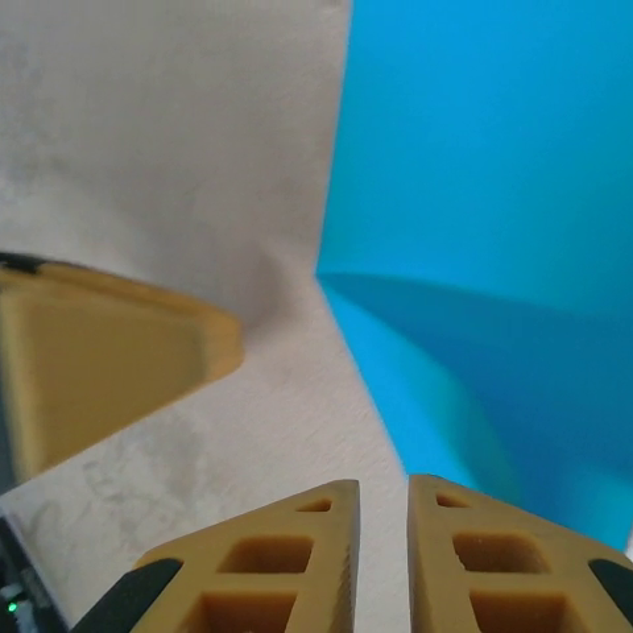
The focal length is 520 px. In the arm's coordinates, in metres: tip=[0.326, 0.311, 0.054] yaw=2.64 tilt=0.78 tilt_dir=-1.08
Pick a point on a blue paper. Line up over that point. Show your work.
Blue paper: pixel (557, 224)
Going straight down, the gripper lands at: (491, 445)
Offset right in the image ≈ 0.016 m
Offset up in the image ≈ 0.051 m
Image right, in the arm's axes = (cos(yaw), sin(yaw)) = (cos(2.64), sin(2.64)) = (-0.877, 0.481)
Image up, in the arm's axes = (-sin(yaw), cos(yaw)) = (-0.481, -0.877)
Move = offset right × image right + offset up × image up = 0.016 × (-0.877, 0.481) + 0.051 × (-0.481, -0.877) = (-0.039, -0.037) m
New position = tip + move = (0.326, 0.311) + (-0.039, -0.037) = (0.287, 0.274) m
Length of the move = √((-0.039)² + (-0.037)²) = 0.054 m
Lined up before moving (within 0.02 m)? 0.054 ≥ 0.02, so no
